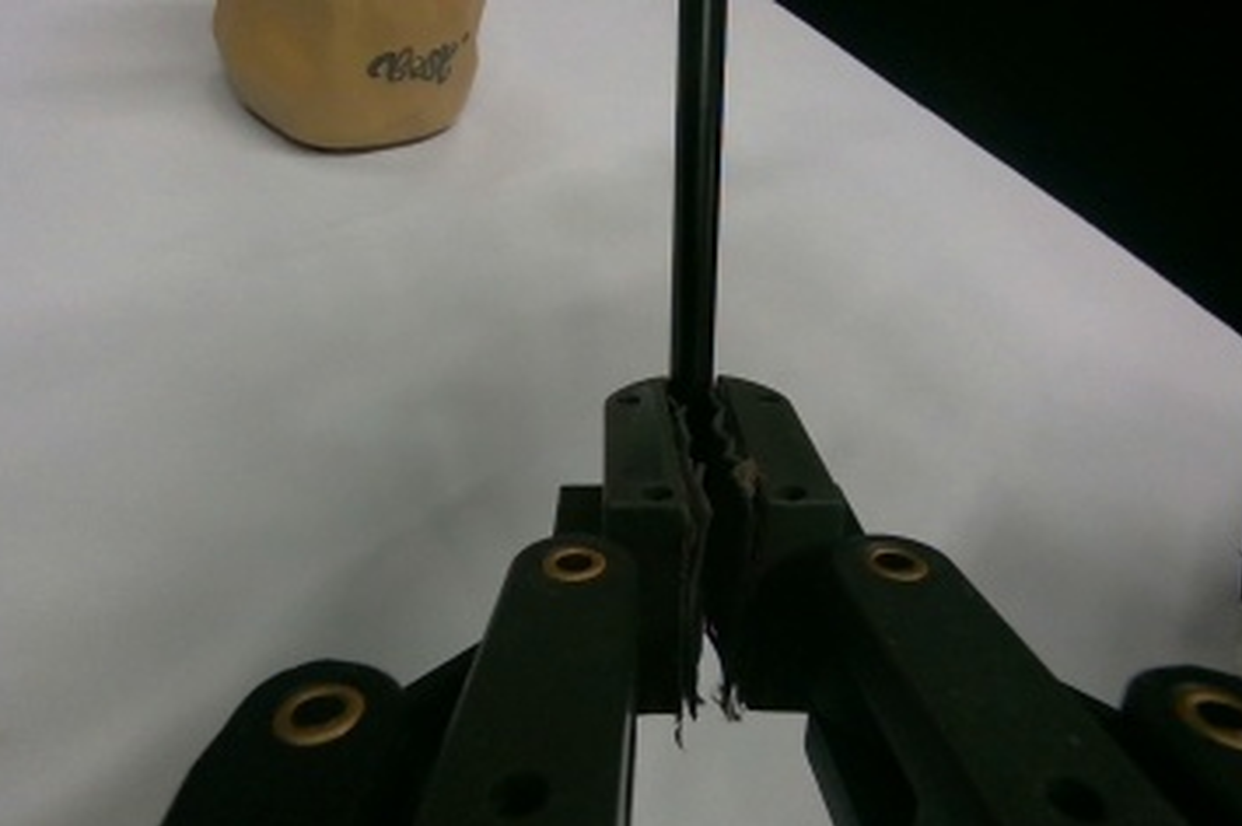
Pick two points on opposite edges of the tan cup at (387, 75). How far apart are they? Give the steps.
Physical size ≈ 7.8 cm
Opposite edges: (229, 75), (474, 75)
Apparent size = 474 - 229 = 245 px
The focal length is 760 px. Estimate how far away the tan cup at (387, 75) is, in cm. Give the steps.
Depth = focal length · physical size / apparent size = 760 · 7.8 / 245 = 24.2 cm
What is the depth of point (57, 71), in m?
0.227
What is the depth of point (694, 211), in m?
0.109
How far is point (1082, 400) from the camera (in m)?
0.324
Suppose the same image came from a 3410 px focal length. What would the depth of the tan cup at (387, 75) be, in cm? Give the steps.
Depth = focal length · physical size / apparent size = 3410 · 7.8 / 245 = 108.6 cm
